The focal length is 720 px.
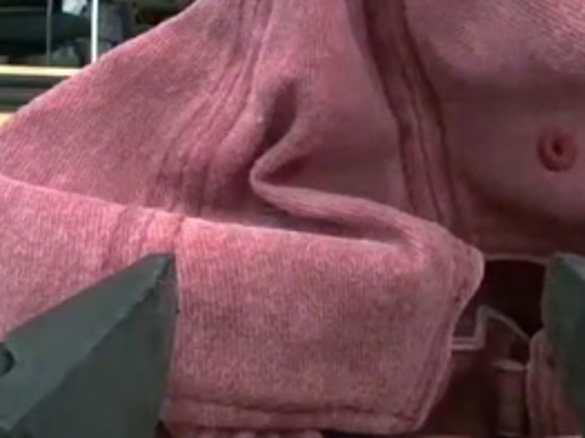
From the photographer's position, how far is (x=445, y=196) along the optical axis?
6.28 inches

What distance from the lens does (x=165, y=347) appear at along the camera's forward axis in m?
0.099

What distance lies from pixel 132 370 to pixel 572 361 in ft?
0.194

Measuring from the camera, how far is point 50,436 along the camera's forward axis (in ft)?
0.205

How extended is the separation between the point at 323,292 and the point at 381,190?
1.17 inches

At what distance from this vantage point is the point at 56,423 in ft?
0.210

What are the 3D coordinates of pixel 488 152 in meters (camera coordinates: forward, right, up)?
(0.154, 0.042, 0.015)

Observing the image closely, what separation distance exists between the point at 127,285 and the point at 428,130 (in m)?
0.088

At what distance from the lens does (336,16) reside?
0.489ft

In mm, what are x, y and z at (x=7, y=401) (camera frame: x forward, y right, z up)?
(63, -24, -15)

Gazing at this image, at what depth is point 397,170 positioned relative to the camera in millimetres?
159

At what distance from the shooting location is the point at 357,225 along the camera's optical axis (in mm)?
146

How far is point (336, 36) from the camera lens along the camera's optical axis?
0.149 meters

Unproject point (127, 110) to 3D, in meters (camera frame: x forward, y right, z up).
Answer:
(0.151, -0.035, 0.023)

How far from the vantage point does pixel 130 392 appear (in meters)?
0.083
